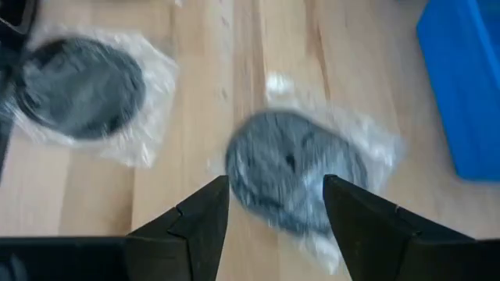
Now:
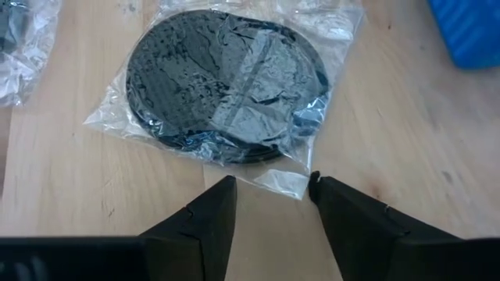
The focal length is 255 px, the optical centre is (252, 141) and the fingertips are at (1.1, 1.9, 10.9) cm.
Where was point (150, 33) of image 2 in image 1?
[247, 128]
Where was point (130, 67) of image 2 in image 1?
[230, 148]
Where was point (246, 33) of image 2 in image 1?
[320, 144]
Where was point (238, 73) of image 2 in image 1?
[310, 173]
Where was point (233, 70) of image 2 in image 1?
[307, 170]
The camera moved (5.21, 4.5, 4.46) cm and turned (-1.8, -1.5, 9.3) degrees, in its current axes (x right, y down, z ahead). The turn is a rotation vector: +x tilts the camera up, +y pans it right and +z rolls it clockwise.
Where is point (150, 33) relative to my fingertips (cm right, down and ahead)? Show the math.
Match in image 1: (247, 128)
Lens distortion: small
With the camera's turn undone = (247, 128) rotated by (1.8, 1.5, -9.3) degrees = (251, 120)
Shift in x = 251 − 150 = 101 px
Pixels from centre = 251 − 252 = -1 px
Depth = (focal length × move right − pixels from centre × move ahead) ÷ shift = (255 × 5.21 − (-1) × 4.46) ÷ 101 = (1328.55 − (-4.46)) ÷ 101 = 1333.01 ÷ 101 = 13.2 cm
Right of the camera = (x − centre x) × depth ÷ focal length = (150 − 252) × 13.2 ÷ 255 = -5.3 cm
Down from the camera = (y − centre y) × depth ÷ focal length = (33 − 141) × 13.2 ÷ 255 = -5.6 cm
From the fingertips = (right, down, depth) − fingertips = (-5.3, -5.6, 13.2) − (1.1, 1.9, 10.9) = (-6.4, -7.5, 2.3) cm
Would closing now pinch that exact spot? no
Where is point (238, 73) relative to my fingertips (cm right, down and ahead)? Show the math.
Match in image 1: (310, 173)
Lens distortion: small
With the camera's turn undone = (310, 173) rotated by (1.8, 1.5, -9.3) degrees = (321, 155)
Shift in x = 321 − 238 = 83 px
Pixels from centre = 321 − 252 = 69 px
Depth = (focal length × move right − pixels from centre × move ahead) ÷ shift = (255 × 5.21 − 69 × 4.46) ÷ 83 = (1328.55 − 307.74) ÷ 83 = 1020.81 ÷ 83 = 12.3 cm
Right of the camera = (x − centre x) × depth ÷ focal length = (238 − 252) × 12.3 ÷ 255 = -0.7 cm
Down from the camera = (y − centre y) × depth ÷ focal length = (73 − 141) × 12.3 ÷ 255 = -3.3 cm
From the fingertips = (right, down, depth) − fingertips = (-0.7, -3.3, 12.3) − (1.1, 1.9, 10.9) = (-1.8, -5.2, 1.4) cm
Would closing now pinch that exact spot? no
